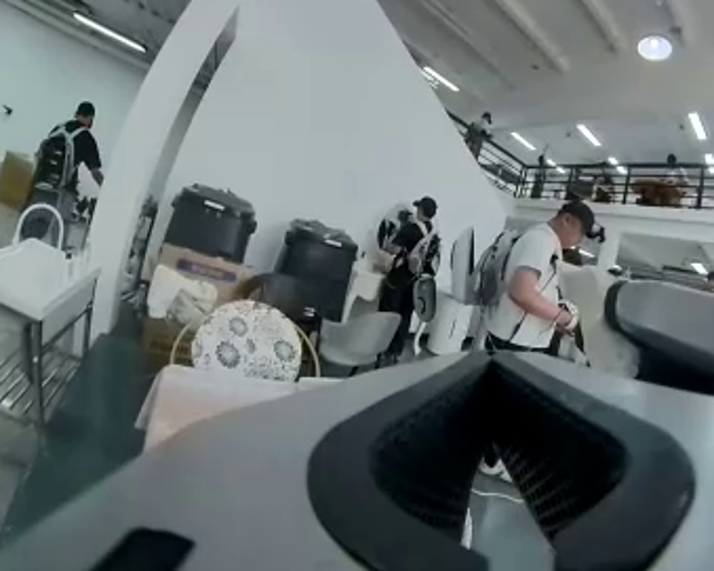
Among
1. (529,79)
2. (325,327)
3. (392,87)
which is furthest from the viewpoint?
(529,79)

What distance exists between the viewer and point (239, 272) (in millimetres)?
2247

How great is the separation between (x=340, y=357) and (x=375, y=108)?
2558 millimetres

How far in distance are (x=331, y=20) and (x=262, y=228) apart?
219.8 cm

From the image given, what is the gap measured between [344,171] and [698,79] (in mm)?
6272

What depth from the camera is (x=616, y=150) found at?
5.764 m

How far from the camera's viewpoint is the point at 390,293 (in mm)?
3130

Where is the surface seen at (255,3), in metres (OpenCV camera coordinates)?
(-1.132, -2.368, 2.278)

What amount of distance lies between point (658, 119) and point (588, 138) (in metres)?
2.002

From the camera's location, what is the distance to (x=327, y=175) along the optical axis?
3.144 metres

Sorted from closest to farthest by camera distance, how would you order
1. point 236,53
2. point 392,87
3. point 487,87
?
point 236,53 → point 392,87 → point 487,87

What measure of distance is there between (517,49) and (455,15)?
1.620m

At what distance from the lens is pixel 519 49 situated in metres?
5.101

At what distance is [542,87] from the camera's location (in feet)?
17.909

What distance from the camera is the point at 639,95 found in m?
3.619

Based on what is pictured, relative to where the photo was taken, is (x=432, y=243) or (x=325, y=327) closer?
(x=325, y=327)

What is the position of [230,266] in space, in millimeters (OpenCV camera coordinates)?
(-834, -102, 2218)

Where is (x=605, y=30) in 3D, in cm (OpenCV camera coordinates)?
(433.1, -470.3, 338.9)

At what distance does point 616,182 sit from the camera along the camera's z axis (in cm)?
441.3

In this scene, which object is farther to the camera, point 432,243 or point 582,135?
point 582,135

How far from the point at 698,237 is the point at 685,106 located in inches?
106.01

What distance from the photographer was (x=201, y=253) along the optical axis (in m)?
2.130

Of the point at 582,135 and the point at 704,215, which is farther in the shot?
the point at 582,135
